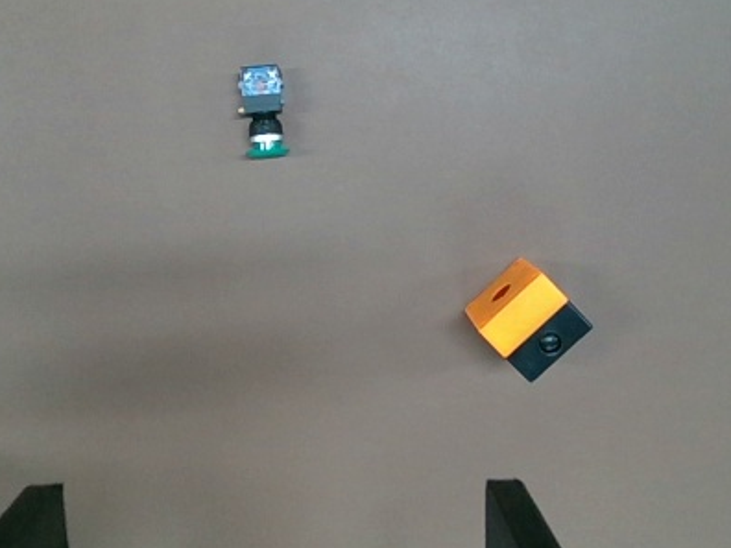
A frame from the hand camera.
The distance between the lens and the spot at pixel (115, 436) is 69.5 cm.
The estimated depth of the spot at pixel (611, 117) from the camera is 64.8 cm.
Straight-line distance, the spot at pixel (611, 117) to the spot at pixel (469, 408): 30.2 cm.
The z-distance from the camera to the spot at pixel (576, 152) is 65.3 cm.
